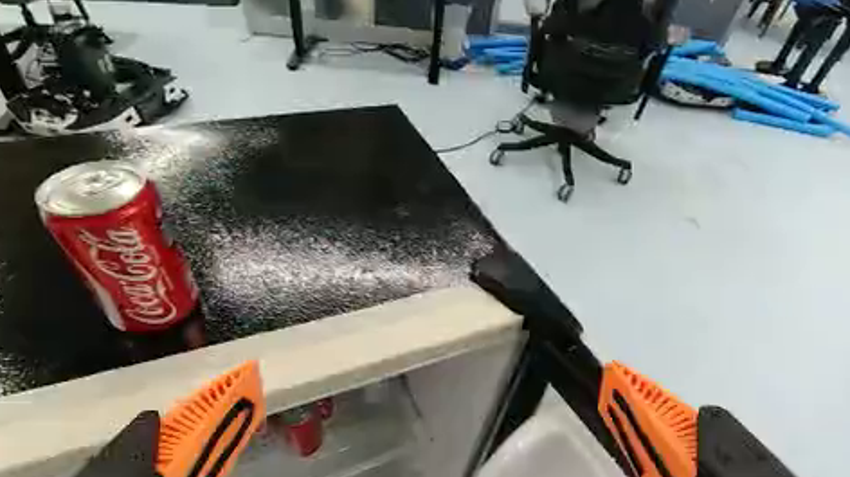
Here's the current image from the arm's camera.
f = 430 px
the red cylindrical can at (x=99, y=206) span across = 0.052 metres
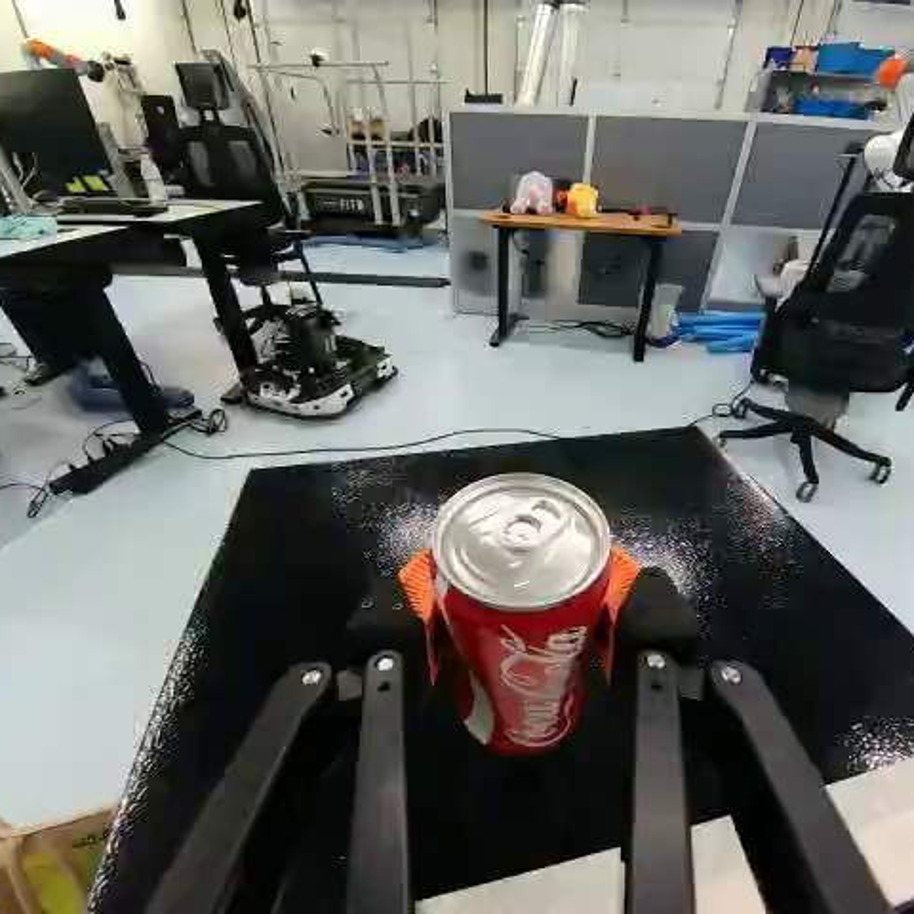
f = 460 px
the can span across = 0.047 metres
